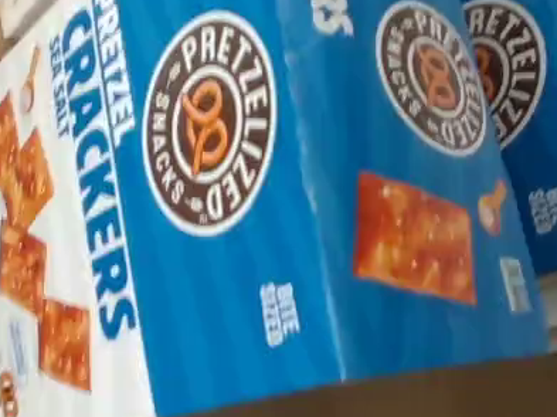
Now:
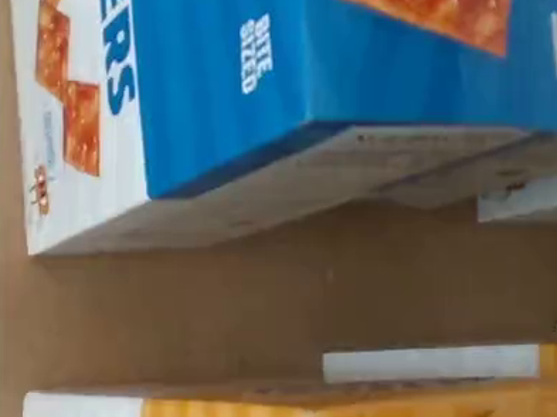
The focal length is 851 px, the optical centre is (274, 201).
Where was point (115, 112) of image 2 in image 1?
[110, 337]
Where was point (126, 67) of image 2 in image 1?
[123, 299]
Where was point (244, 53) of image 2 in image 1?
[266, 311]
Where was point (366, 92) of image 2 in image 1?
[384, 351]
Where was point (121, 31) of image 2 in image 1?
[115, 267]
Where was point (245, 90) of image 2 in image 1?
[271, 343]
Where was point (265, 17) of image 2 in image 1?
[288, 285]
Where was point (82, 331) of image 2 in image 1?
out of view
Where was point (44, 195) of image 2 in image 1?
[11, 400]
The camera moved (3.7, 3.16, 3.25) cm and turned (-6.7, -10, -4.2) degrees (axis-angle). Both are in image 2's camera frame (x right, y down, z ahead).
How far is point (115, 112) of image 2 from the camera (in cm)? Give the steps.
In image 1: (110, 337)
Lens distortion: small
Corrected for the turn = (110, 337) rotated by (6.7, 10, 4.2) degrees = (256, 228)
Parallax in x = 256 - 115 = 141 px
Pixels from centre = 256 - 274 = -18 px
Depth = (focal length * move right - pixels from centre * move ahead) / parallax = (851 * 3.7 - (-18) * 3.25) / 141 = (3148.7 - (-58.5)) / 141 = 3207.2 / 141 = 22.7 cm
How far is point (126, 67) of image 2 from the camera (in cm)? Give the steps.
In image 1: (123, 299)
Lens distortion: small
Corrected for the turn = (123, 299) rotated by (6.7, 10, 4.2) degrees = (271, 192)
Parallax in x = 271 - 126 = 145 px
Pixels from centre = 271 - 274 = -3 px
Depth = (focal length * move right - pixels from centre * move ahead) / parallax = (851 * 3.7 - (-3) * 3.25) / 145 = (3148.7 - (-9.75)) / 145 = 3158.45 / 145 = 21.8 cm
